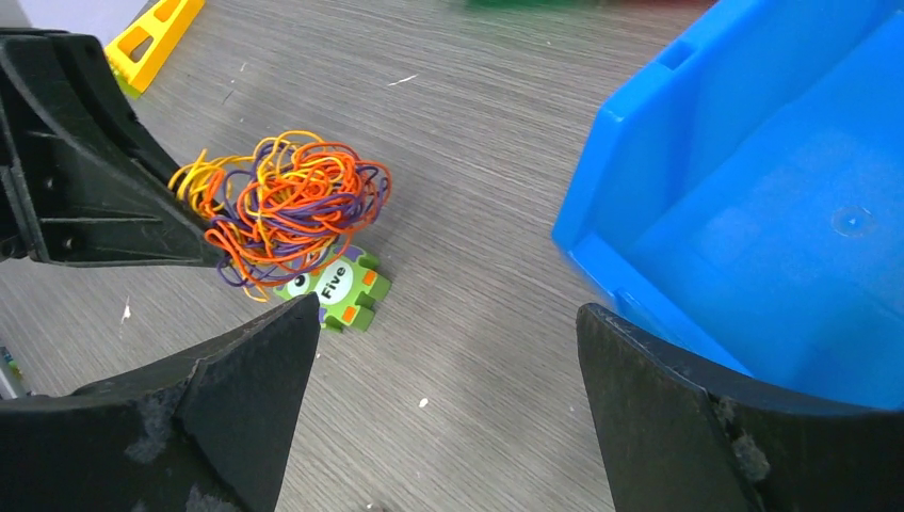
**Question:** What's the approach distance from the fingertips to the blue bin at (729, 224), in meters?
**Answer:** 0.081

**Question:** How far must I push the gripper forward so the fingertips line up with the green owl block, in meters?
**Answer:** 0.084

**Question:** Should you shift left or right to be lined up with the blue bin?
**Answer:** right

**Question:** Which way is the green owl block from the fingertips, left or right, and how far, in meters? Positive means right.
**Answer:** -0.061

